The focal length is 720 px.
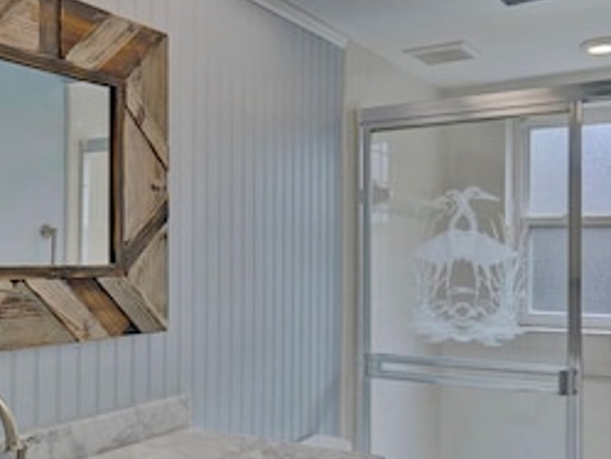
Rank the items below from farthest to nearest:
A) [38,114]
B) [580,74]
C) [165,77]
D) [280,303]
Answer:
[580,74], [280,303], [165,77], [38,114]

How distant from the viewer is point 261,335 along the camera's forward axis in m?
2.15

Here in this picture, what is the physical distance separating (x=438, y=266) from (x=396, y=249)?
17cm

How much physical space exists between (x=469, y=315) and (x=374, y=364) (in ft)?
1.29

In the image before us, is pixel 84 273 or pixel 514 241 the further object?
pixel 514 241

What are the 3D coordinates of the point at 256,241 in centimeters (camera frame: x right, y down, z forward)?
(-14, 4, 213)

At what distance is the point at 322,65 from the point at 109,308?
3.96 ft

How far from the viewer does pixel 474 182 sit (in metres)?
2.54

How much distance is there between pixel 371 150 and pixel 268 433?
1095 mm

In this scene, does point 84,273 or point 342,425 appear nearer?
point 84,273

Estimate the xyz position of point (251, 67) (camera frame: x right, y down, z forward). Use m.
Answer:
(-0.15, -0.47, 2.12)

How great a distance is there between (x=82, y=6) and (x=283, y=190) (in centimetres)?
86

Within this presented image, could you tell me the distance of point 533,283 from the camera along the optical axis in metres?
2.43

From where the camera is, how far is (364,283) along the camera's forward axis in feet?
8.66

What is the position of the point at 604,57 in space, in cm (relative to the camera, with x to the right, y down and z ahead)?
(116, -66, 274)

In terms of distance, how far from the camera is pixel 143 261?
1.73 meters

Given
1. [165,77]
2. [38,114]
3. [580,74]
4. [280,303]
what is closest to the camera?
[38,114]

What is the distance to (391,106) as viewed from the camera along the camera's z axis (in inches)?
102

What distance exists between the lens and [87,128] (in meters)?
1.61

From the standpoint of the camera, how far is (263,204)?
2.17m

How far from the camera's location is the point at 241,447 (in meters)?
1.64

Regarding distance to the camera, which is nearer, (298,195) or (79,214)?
(79,214)

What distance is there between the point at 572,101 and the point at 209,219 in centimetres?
125
